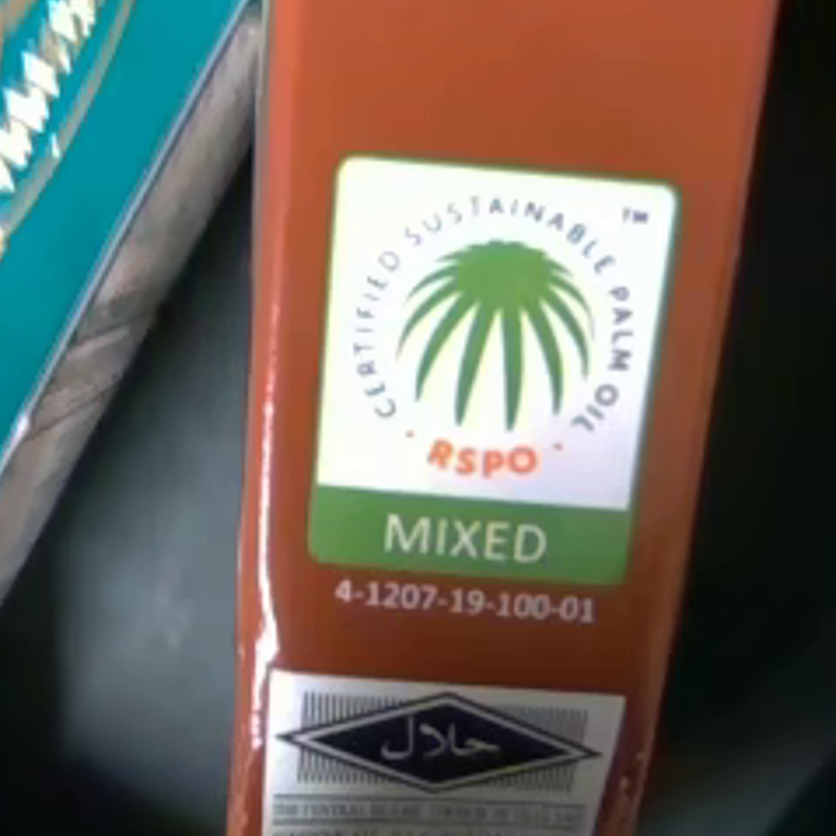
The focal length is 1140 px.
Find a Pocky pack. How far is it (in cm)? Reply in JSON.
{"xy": [519, 47], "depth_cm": 5.5}
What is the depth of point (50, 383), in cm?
11.7
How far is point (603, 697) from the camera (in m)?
0.064
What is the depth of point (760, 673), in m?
0.161
